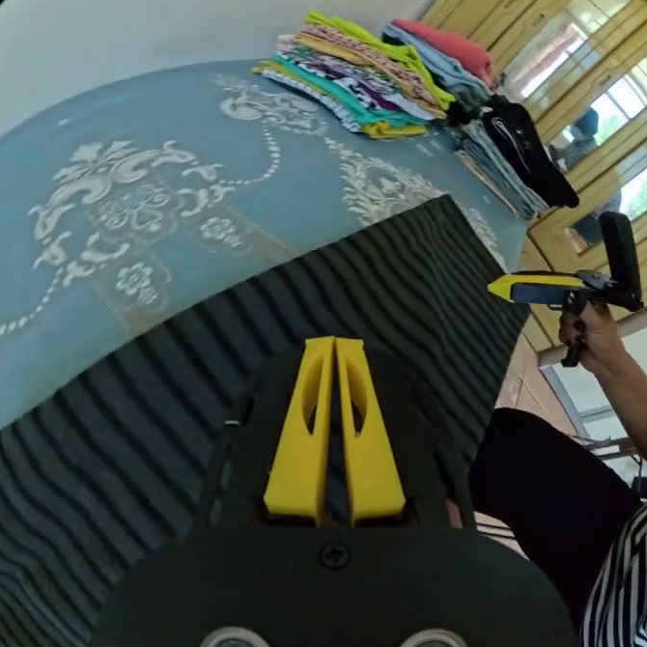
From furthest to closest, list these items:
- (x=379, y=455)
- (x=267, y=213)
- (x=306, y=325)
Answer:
1. (x=267, y=213)
2. (x=306, y=325)
3. (x=379, y=455)

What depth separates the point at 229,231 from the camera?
0.28 m

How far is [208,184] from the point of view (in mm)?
294

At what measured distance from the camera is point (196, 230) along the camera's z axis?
0.26 metres

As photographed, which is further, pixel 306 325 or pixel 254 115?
pixel 254 115

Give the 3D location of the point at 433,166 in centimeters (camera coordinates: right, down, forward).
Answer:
(25.5, -38.1, 56.1)

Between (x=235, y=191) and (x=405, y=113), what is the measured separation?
46.8 cm

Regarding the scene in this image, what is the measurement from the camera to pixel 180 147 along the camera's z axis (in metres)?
0.31

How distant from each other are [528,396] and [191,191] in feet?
5.71

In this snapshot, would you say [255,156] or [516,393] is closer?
[255,156]

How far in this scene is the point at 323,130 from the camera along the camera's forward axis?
1.462 ft

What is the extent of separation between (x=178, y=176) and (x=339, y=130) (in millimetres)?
341

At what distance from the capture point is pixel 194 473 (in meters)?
0.15

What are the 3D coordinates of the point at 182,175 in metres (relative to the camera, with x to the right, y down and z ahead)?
(-0.176, -0.187, 0.287)

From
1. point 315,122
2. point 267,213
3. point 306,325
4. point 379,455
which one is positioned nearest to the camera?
point 379,455

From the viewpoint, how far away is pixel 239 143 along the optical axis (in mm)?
348

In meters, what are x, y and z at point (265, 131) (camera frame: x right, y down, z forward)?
(-0.098, -0.316, 0.383)

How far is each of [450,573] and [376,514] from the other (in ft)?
0.08

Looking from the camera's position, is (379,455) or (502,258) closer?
(379,455)

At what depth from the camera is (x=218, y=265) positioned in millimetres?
254

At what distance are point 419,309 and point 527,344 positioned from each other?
64.20 inches

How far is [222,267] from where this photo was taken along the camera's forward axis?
255mm

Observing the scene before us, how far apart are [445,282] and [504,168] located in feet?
1.99
